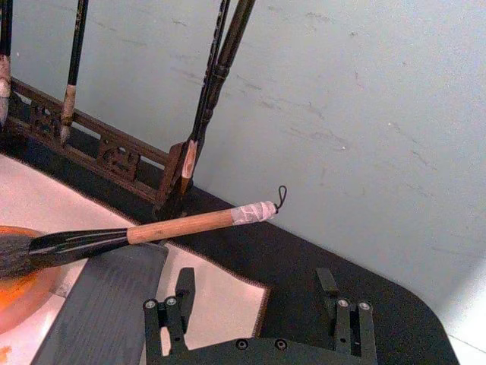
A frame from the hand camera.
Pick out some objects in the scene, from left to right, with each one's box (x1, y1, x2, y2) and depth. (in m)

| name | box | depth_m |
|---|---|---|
| white felt mat | [0, 154, 267, 365] | 0.297 |
| orange bowl | [0, 226, 59, 334] | 0.224 |
| wooden brush rack | [2, 0, 255, 219] | 0.320 |
| dark gray slab | [32, 244, 168, 365] | 0.204 |

